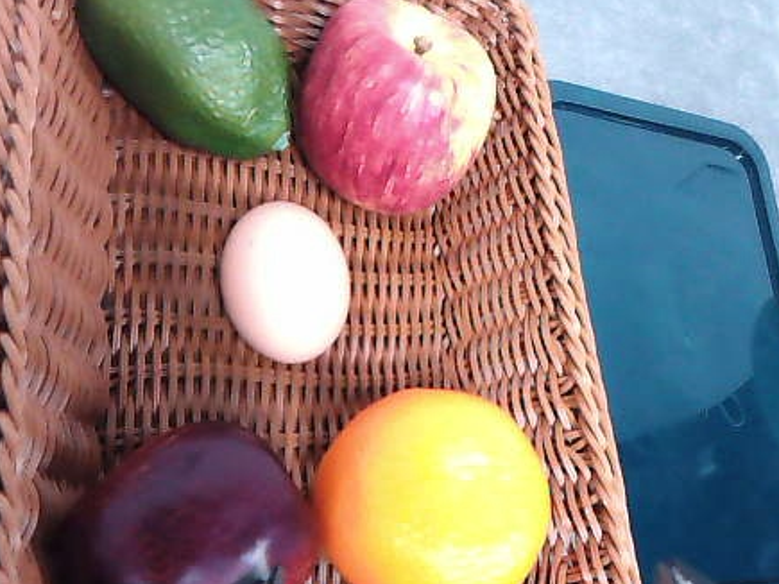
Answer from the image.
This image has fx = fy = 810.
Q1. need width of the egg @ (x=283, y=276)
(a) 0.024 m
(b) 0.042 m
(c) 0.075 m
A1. (b)

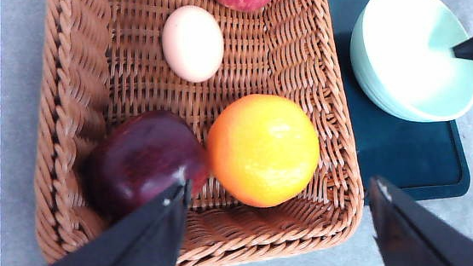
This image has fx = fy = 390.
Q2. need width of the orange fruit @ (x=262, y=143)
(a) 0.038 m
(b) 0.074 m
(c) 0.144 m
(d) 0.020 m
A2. (b)

